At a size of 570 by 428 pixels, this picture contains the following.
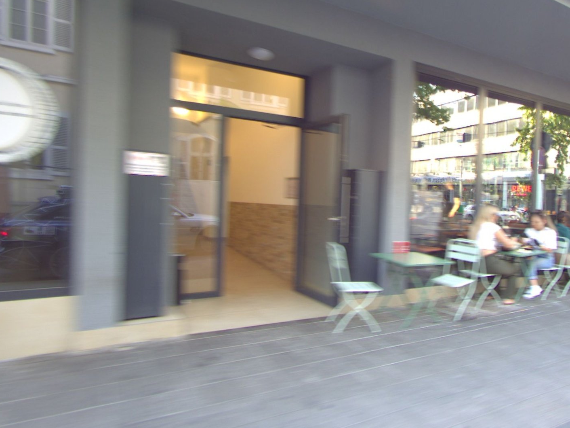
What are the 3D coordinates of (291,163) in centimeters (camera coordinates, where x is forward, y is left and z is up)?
(636, -11, 77)

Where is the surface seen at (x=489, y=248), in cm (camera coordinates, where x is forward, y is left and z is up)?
(530, -287, -46)

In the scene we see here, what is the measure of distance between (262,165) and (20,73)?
14.4ft

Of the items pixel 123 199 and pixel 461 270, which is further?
pixel 461 270

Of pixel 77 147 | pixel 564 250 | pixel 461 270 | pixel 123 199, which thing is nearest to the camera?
pixel 77 147

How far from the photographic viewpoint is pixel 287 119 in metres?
5.82

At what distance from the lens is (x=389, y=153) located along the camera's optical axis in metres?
5.00

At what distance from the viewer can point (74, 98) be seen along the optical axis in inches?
141

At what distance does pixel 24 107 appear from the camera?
3467mm

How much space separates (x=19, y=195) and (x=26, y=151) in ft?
21.4

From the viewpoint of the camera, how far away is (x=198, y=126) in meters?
10.5

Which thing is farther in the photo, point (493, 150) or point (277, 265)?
point (493, 150)

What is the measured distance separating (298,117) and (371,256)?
2.38 m

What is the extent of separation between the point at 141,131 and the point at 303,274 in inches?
120

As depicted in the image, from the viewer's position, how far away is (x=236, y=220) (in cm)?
880

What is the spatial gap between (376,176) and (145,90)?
286 cm

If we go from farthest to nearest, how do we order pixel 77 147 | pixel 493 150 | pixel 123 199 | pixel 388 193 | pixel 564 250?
pixel 493 150 > pixel 564 250 > pixel 388 193 > pixel 123 199 > pixel 77 147

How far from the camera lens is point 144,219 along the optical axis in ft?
13.0

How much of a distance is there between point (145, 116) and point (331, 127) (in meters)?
2.25

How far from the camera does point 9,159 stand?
3.44 m

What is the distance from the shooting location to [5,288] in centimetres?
894

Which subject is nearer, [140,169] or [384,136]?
[140,169]

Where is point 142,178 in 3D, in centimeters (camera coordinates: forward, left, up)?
(396, 134, 32)
